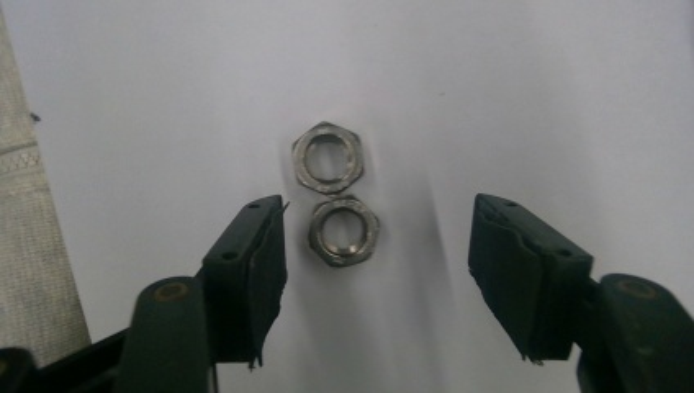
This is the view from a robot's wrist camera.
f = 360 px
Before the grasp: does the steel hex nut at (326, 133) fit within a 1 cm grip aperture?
nope
